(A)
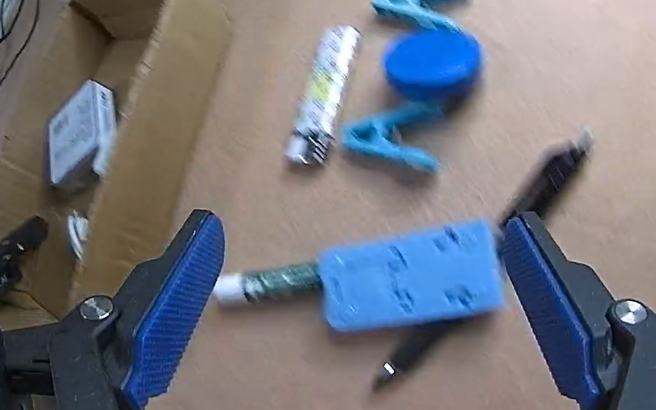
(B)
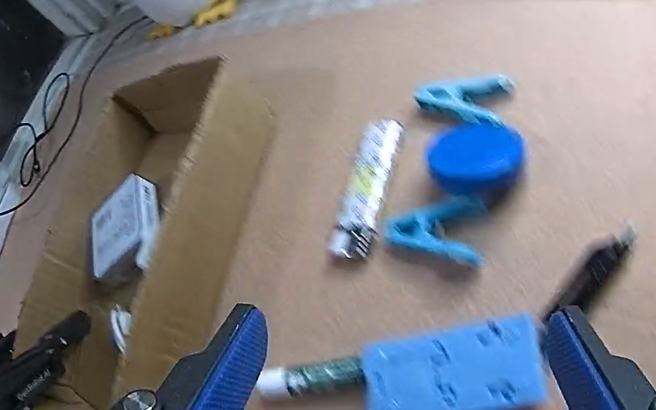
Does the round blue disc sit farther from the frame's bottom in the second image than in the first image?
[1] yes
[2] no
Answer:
[2] no
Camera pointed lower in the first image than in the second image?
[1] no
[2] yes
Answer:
[2] yes
